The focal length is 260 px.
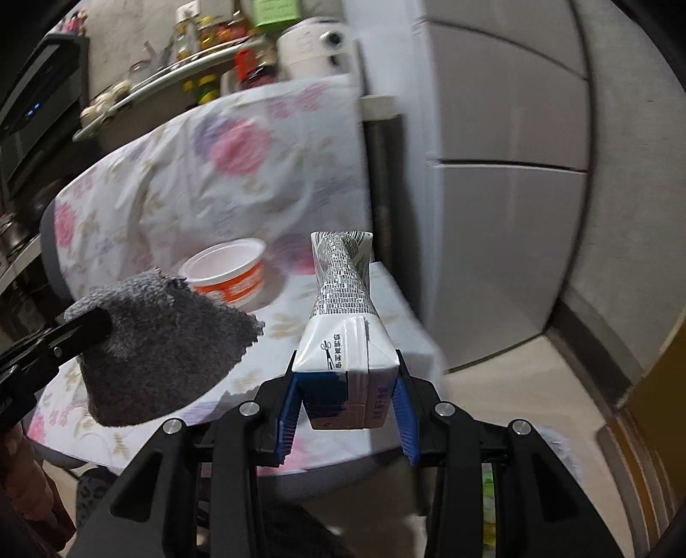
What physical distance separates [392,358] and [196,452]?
77 mm

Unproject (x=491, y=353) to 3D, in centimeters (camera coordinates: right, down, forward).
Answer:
(47.6, 19.4, 75.1)

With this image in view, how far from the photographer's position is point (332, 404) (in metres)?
0.105

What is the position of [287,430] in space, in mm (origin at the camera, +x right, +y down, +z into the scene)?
(-19, 44, 75)

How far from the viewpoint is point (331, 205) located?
0.433 meters

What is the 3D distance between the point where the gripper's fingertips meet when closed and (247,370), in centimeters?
20.2

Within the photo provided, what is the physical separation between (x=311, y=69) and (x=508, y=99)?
0.488 metres

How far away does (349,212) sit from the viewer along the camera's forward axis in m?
0.443

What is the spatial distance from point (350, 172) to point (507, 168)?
31.3 centimetres

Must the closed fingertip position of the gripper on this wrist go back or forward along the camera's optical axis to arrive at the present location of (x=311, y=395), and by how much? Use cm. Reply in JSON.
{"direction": "back", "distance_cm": 2.8}

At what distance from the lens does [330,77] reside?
1.193 feet

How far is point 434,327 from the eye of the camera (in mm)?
616

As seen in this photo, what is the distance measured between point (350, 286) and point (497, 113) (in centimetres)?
48.2

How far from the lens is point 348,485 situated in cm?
18.7

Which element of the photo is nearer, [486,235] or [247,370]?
[247,370]

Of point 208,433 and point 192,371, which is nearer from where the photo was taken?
point 208,433

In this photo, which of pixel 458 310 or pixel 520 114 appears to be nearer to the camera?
pixel 520 114

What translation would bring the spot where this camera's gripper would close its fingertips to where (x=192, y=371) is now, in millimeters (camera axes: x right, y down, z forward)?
(-110, 19, 31)

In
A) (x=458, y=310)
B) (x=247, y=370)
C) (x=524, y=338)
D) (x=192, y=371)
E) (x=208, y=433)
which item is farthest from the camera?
(x=524, y=338)

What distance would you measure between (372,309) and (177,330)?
0.415 ft

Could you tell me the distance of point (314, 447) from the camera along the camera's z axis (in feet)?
0.659

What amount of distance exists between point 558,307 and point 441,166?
76.9 centimetres

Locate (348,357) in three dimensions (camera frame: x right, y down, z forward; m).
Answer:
(0.001, 0.024, 0.095)

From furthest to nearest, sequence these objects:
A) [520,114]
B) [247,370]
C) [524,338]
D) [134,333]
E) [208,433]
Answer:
[524,338]
[520,114]
[247,370]
[134,333]
[208,433]

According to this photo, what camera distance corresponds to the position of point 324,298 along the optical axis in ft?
0.367

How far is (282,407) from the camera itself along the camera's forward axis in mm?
80

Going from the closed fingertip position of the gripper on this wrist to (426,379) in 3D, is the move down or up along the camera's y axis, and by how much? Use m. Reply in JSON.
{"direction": "down", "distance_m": 0.047}
